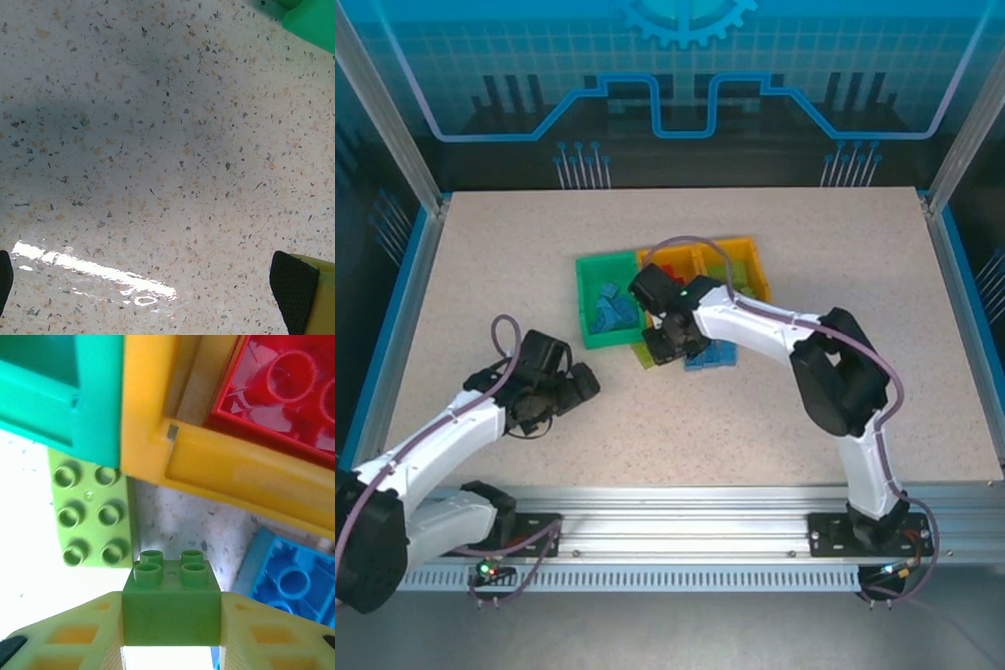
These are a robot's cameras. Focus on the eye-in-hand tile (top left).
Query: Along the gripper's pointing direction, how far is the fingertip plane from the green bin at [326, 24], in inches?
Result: approx. 2.4 inches
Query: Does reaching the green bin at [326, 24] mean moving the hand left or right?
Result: right
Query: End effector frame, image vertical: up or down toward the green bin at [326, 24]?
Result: up
